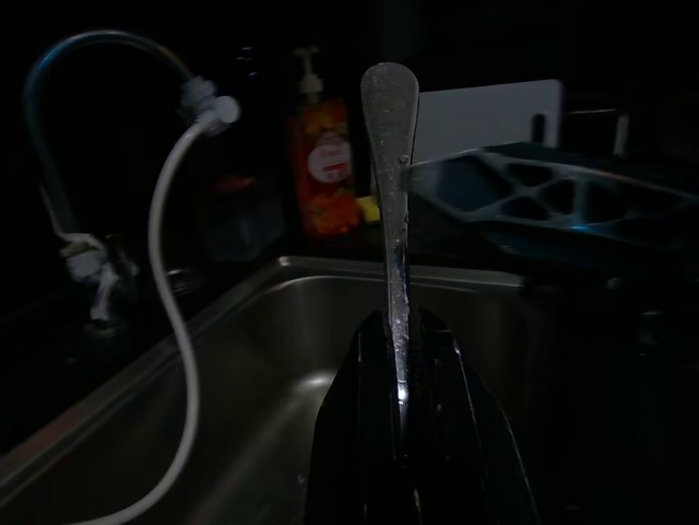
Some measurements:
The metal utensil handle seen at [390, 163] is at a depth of 11 centimeters.
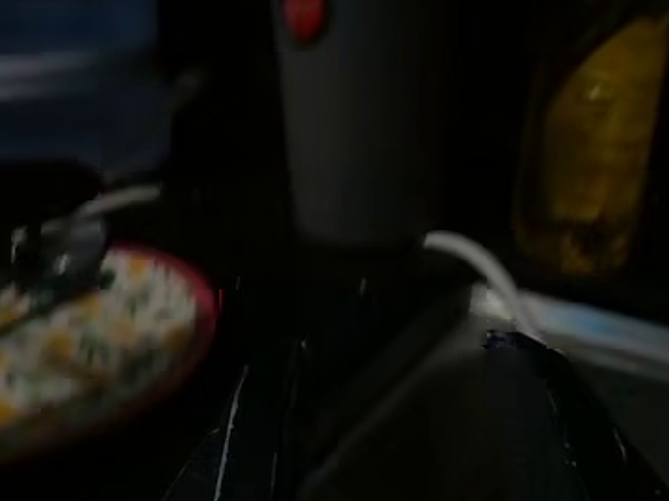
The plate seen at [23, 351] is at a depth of 38 centimeters.
